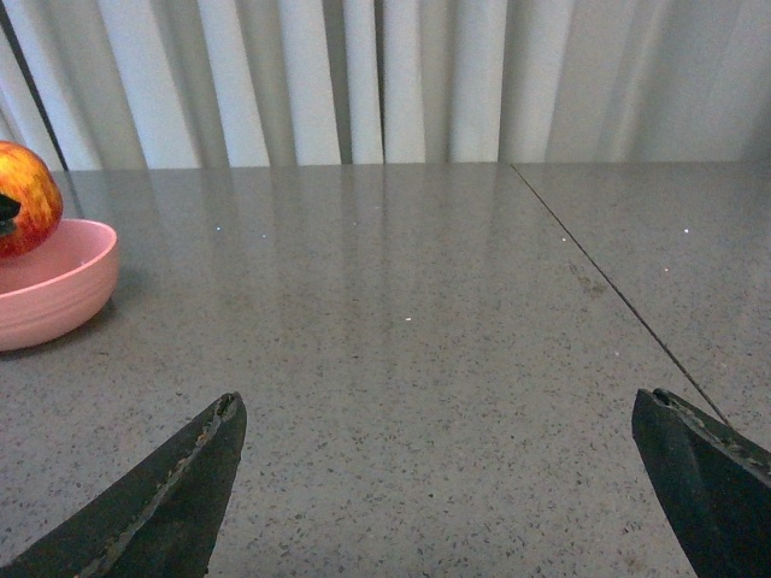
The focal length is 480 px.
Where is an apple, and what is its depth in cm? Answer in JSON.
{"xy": [27, 199], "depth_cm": 31.6}
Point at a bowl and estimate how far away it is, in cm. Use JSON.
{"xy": [54, 295], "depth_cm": 29.2}
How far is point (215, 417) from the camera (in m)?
0.088
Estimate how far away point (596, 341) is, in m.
0.328
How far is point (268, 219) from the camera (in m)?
0.535
